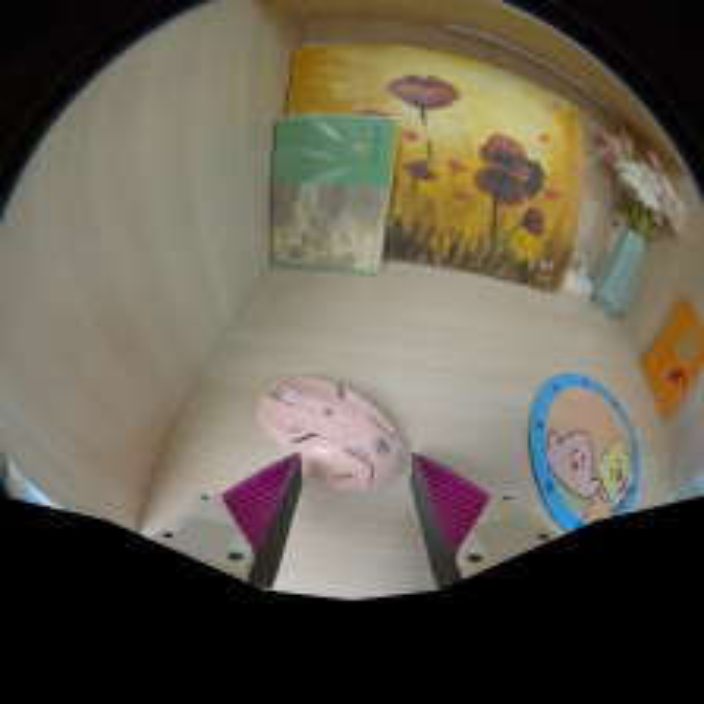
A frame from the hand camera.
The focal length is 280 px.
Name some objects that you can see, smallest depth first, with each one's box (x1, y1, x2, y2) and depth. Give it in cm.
white plastic object: [151, 493, 255, 581], 6.9 cm
white plastic object: [456, 493, 559, 578], 7.0 cm
green book: [273, 116, 396, 273], 31.5 cm

